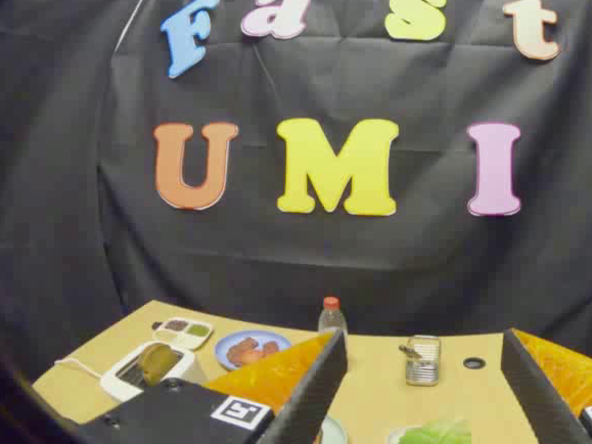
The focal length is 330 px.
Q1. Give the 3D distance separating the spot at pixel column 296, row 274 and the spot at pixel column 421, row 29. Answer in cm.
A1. 94.2 centimetres

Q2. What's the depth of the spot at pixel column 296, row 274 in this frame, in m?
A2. 1.009 metres

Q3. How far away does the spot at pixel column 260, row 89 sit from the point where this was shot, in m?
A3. 0.946 metres

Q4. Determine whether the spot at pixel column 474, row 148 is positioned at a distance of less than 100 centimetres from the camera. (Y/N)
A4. Y

